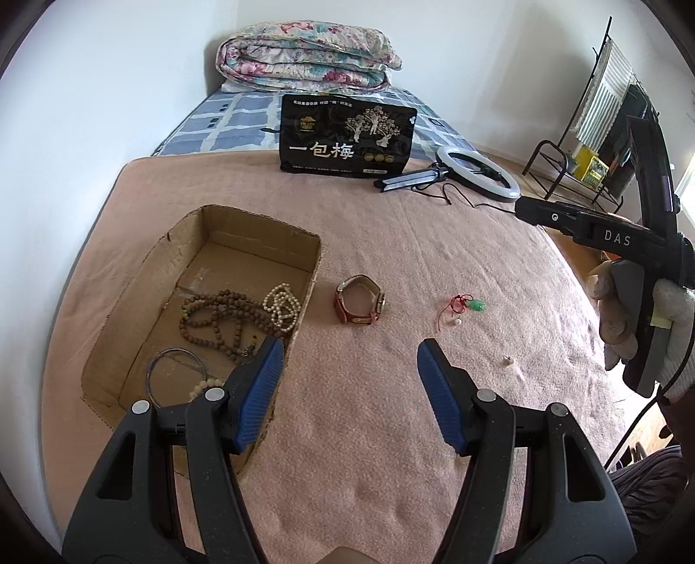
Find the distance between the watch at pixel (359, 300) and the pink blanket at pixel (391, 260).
3.2 in
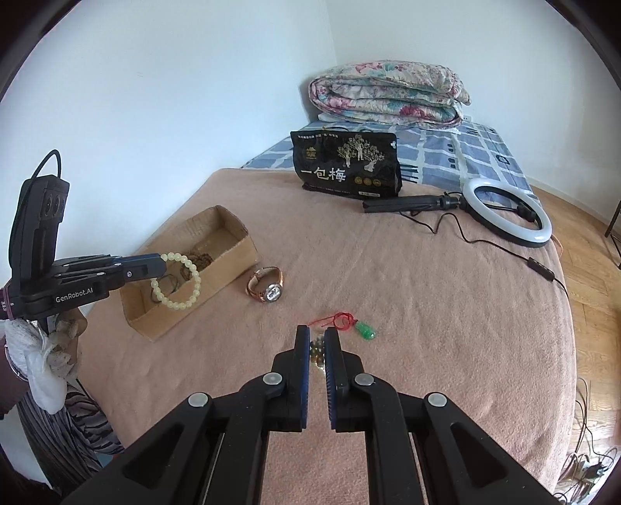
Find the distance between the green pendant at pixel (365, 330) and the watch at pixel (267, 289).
5.9 in
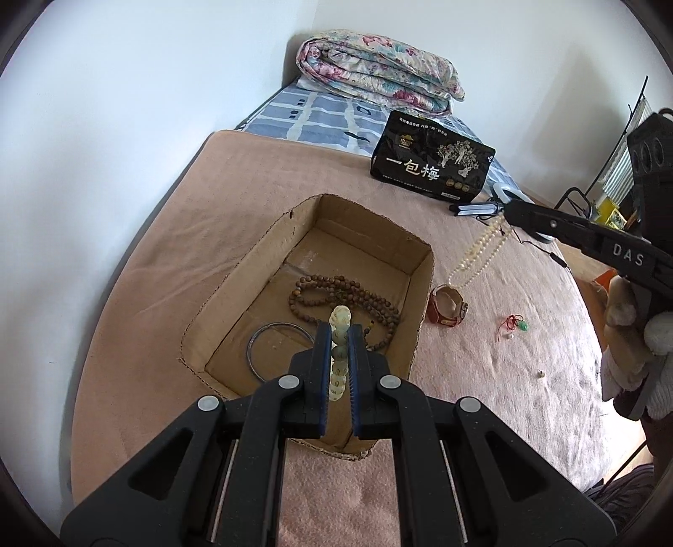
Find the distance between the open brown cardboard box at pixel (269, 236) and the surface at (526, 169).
84.6 in
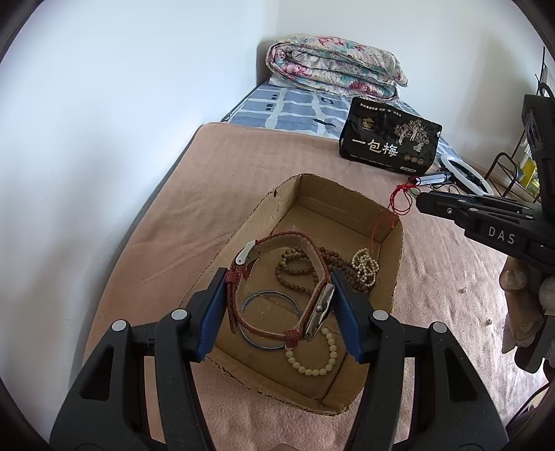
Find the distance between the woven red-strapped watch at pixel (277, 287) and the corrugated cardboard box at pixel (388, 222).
6.9 in
